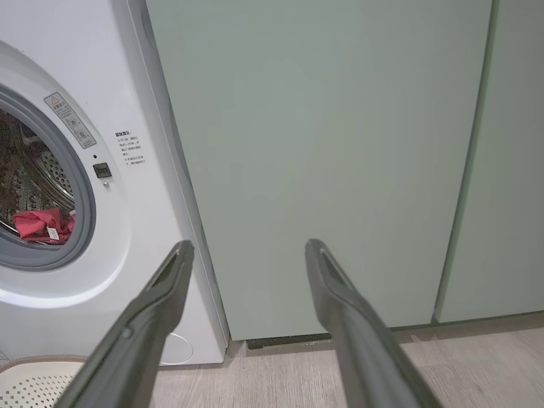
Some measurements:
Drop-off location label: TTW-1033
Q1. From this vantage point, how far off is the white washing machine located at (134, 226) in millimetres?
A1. 442 millimetres

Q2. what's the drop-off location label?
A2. The drop-off location label is TTW-1033.

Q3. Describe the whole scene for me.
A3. A white front-loading washer stands on the left with its drum open and some pinkish-red fabric inside. Plain pale green panels fill the middle and right, above a light wood-look floor. Two grey gripper fingers reach in from the bottom, and part of a cream perforated basket shows in the lower left corner.

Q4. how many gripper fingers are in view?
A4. Two

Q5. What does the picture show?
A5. A gripper's two grey fingers are in front of pale green panels, with an open white front-loading washer on the left.

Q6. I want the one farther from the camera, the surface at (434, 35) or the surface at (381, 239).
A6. the surface at (381, 239)

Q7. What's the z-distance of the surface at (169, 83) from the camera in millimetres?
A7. 374 millimetres

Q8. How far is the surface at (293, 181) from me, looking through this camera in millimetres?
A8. 441 millimetres

